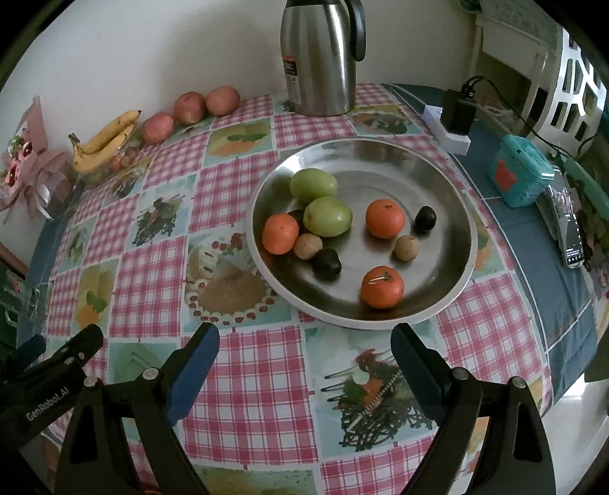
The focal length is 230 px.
which nearer point x=408, y=393 vs point x=184, y=237	Point x=408, y=393.
point x=143, y=302 z distance from camera	0.23 meters.
point x=155, y=117 to point x=363, y=134 straight line	0.43 meters.
point x=155, y=117 distance from viewpoint	0.36 meters.
